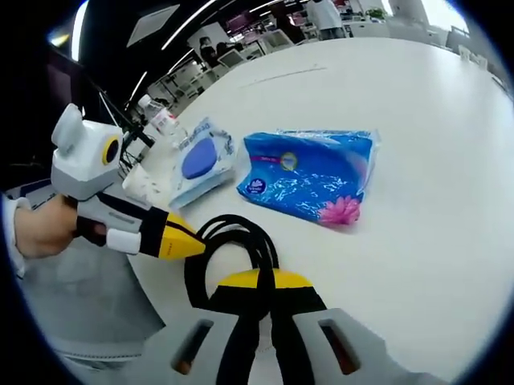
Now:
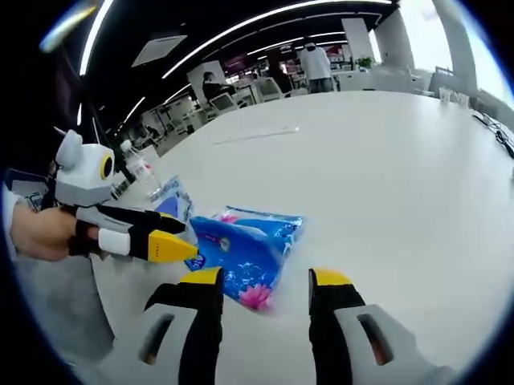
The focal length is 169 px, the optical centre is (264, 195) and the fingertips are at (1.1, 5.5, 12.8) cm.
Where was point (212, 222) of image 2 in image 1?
[274, 137]
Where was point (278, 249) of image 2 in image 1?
[359, 153]
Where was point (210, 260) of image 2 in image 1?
[270, 183]
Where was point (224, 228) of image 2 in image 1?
[288, 142]
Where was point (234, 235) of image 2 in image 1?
[302, 147]
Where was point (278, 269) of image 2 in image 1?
[360, 177]
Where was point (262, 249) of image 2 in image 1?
[336, 158]
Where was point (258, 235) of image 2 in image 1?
[329, 143]
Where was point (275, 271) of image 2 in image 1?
[355, 180]
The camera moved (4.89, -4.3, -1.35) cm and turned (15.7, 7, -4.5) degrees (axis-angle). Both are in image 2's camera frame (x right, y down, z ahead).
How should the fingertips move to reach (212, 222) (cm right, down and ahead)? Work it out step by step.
Same point in image 1: (274, 137)
Lens distortion: small
Without the rotation = (274, 137) rotated by (-15.7, -7, 4.5) degrees = (256, 186)
Shift in x = 256 − 212 = 44 px
Pixels from centre = 256 − 264 = -8 px
Depth = (focal length × move right − pixels from centre × move ahead) ÷ shift = (169 × 4.89 − (-8) × (-1.35)) ÷ 44 = (826.41 − 10.8) ÷ 44 = 815.61 ÷ 44 = 18.5 cm
Right of the camera ≈ -6.0 cm
Down from the camera ≈ 3.1 cm
From the fingertips = (right, down, depth) − fingertips = (-6.0, 3.1, 18.5) − (1.1, 5.5, 12.8) = (-7.1, -2.4, 5.7) cm
Is that point where the fingertips would close? no
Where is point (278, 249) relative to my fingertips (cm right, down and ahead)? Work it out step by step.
Same point in image 1: (359, 153)
Lens distortion: too large to triangulate
Estimated depth ≈ 15.0 cm
Right of the camera ≈ 1.3 cm
Down from the camera ≈ 5.0 cm
From the fingertips = (right, down, depth) − fingertips = (1.3, 5.0, 15.0) − (1.1, 5.5, 12.8) = (0.2, -0.5, 2.2) cm
Is that point where the fingertips would close? no
